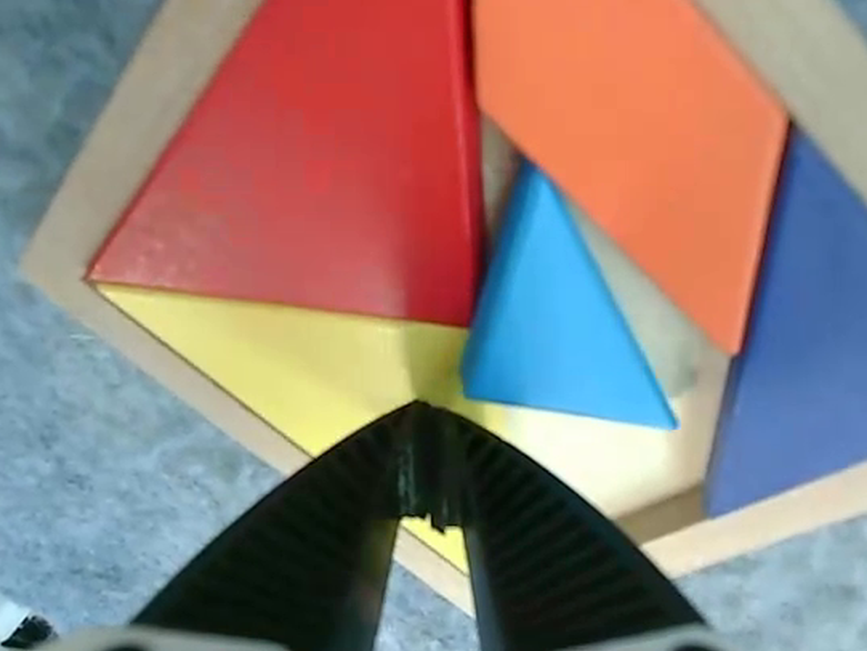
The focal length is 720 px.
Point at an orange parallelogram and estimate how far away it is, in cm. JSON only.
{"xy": [624, 113], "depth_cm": 8.5}
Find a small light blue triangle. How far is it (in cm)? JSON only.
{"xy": [553, 313], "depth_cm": 10.3}
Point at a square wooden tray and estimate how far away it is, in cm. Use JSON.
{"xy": [138, 92], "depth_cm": 9.9}
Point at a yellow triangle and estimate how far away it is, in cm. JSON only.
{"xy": [313, 384], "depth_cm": 12.4}
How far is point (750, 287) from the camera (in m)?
0.094
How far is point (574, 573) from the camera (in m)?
0.088
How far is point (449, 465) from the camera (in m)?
0.110
